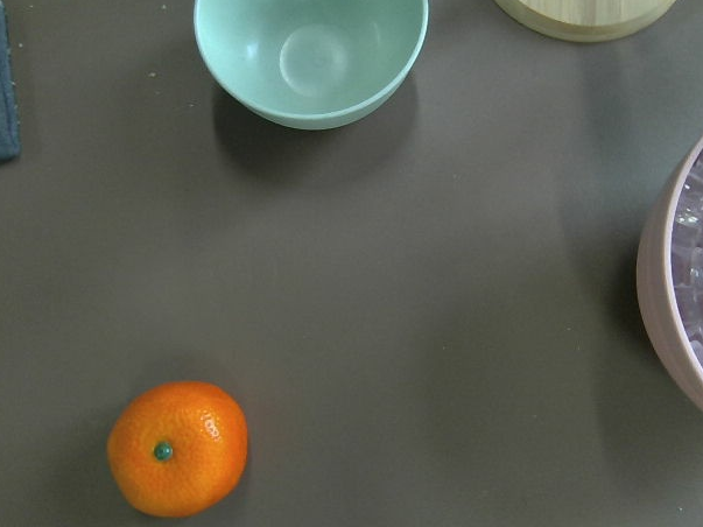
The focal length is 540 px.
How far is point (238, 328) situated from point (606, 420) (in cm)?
23.1

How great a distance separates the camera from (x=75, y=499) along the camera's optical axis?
0.327 meters

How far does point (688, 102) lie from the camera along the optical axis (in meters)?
0.351

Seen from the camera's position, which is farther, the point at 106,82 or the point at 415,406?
the point at 106,82

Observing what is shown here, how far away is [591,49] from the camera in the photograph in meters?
0.360

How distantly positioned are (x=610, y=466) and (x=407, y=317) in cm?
14.8

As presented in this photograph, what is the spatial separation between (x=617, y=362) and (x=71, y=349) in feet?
1.112

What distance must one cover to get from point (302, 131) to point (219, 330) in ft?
0.463

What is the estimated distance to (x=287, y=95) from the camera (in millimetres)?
351

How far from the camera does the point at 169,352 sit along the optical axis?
339 millimetres

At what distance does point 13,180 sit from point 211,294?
6.20 inches

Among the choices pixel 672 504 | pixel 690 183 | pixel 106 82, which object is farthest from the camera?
pixel 106 82

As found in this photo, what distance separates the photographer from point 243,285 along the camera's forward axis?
0.345 meters

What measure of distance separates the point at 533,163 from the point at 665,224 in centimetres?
12.0

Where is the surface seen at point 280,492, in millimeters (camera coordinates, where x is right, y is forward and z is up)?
(-42, 322, -137)

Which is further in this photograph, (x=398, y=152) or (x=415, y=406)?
(x=398, y=152)

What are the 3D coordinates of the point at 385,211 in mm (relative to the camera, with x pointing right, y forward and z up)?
(22, 348, 34)

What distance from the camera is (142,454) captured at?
276 millimetres

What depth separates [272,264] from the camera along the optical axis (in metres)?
0.346

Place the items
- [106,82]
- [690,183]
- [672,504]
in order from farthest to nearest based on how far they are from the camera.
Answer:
[106,82] → [672,504] → [690,183]

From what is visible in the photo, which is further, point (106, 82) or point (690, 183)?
point (106, 82)

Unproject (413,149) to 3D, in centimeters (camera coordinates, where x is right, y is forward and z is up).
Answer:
(4.1, 35.4, 7.5)

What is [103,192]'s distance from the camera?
0.359 m
